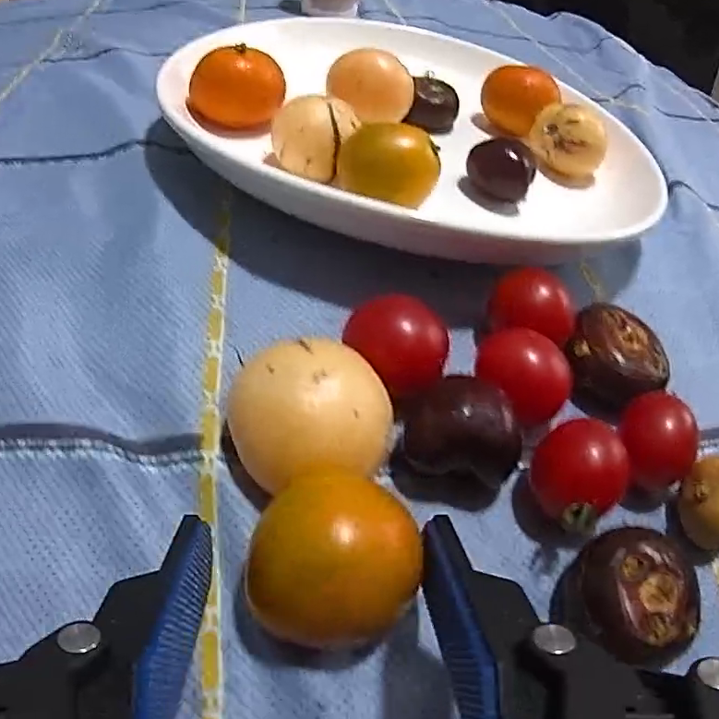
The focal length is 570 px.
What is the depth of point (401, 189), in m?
0.194
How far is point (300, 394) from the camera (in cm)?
13.3
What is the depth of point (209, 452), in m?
0.152
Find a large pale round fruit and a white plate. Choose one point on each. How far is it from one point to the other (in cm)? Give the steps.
Large pale round fruit: at (307, 405), depth ≈ 13.2 cm
White plate: at (558, 218), depth ≈ 23.8 cm
Difference across the image ≈ 14.3 cm
Depth difference = 23.8 - 13.2 = 10.6 cm
Total distance = √(difference across the image² + depth difference²) = √(14.3² + 10.6²) = 17.8 cm
